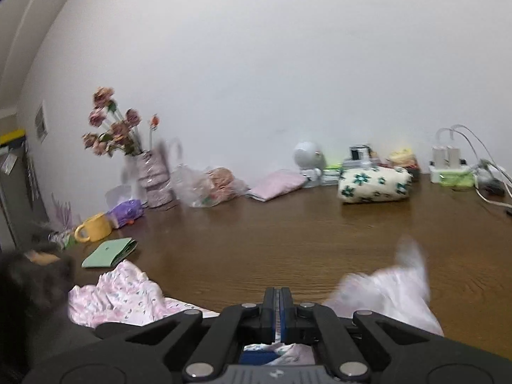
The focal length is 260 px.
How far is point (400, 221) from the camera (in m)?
0.410
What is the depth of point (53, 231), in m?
2.020
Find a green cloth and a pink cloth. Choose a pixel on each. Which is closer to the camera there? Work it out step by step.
Green cloth: pixel (110, 254), depth ≈ 52.8 cm
Pink cloth: pixel (280, 182), depth ≈ 74.7 cm
Comparison: 52.8 < 74.7
Closer: green cloth
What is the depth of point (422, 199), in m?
0.481
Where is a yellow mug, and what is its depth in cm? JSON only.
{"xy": [97, 227], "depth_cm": 76.0}
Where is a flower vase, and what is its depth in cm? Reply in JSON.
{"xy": [153, 172], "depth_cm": 97.7}
